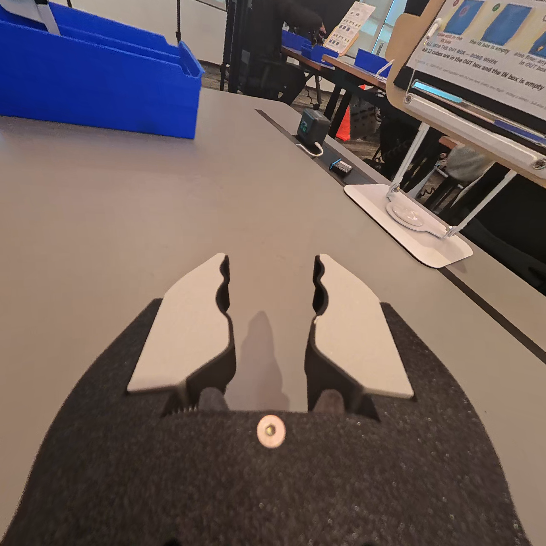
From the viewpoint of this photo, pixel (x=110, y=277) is 201 millimetres away.
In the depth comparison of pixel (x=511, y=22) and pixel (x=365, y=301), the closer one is pixel (x=365, y=301).
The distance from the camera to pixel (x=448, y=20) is 304 millimetres.
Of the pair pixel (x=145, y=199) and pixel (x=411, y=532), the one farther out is pixel (x=145, y=199).
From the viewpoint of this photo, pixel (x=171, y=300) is 90 millimetres away.
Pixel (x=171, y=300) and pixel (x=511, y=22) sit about 462 millimetres from each other.
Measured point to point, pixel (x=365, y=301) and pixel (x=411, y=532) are 65 millimetres apart.
